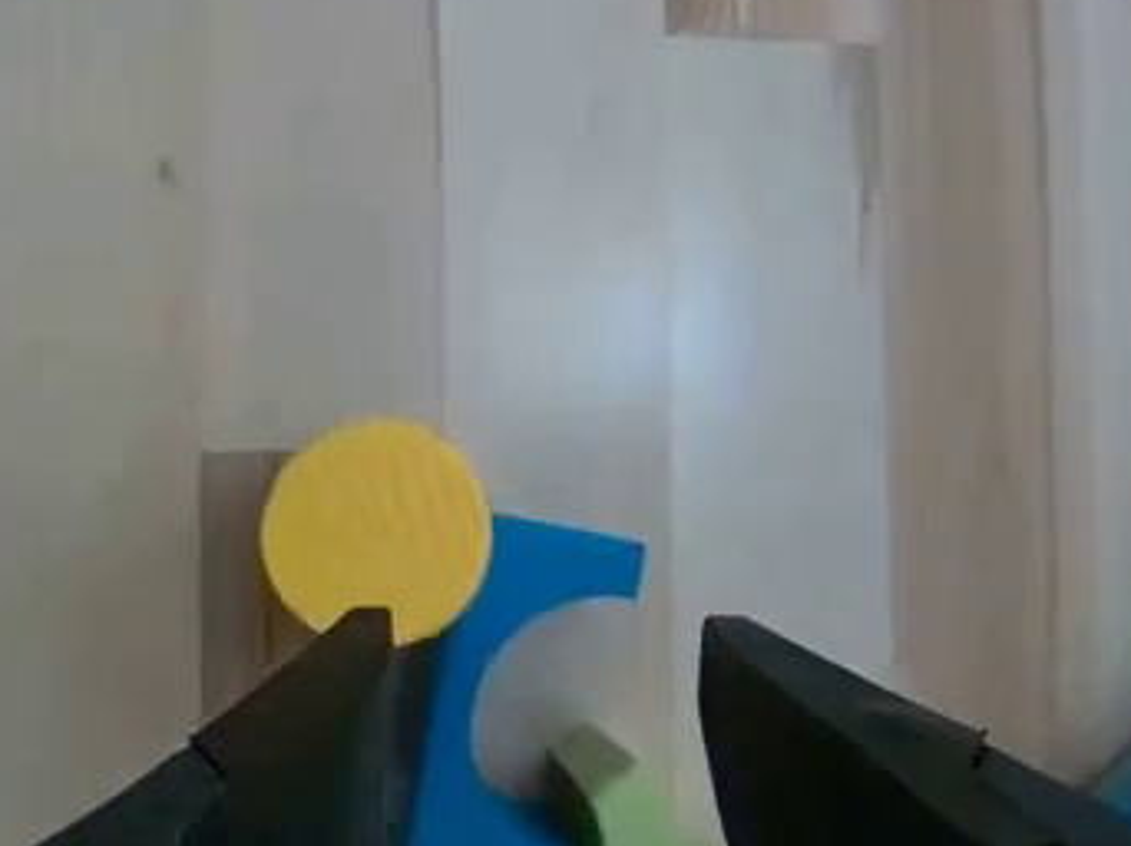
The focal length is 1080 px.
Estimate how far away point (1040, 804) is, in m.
0.066
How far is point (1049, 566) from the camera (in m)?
0.212
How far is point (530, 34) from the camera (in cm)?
20.2
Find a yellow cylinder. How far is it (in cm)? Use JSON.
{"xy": [372, 527], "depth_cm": 13.6}
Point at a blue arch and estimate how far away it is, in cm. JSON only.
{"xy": [461, 748], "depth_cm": 16.7}
